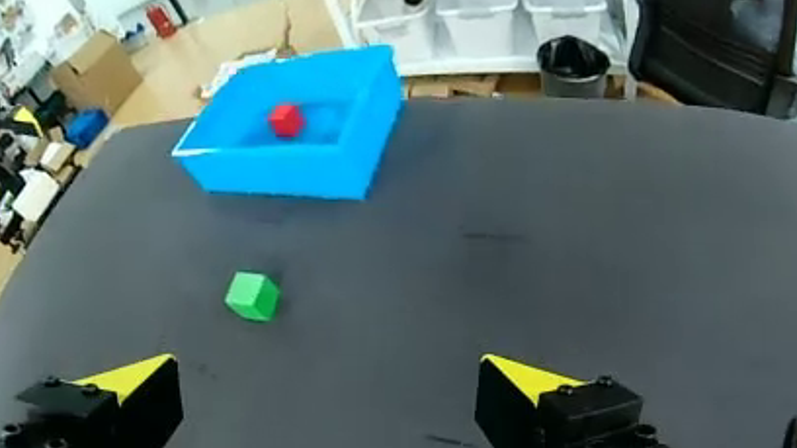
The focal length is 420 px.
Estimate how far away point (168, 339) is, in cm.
36.4
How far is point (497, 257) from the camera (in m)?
0.302
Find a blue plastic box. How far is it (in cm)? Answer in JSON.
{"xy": [344, 92], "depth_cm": 48.7}
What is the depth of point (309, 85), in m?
0.496
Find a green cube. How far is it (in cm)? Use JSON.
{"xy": [254, 294], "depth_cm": 32.5}
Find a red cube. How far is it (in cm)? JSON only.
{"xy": [284, 118], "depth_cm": 46.7}
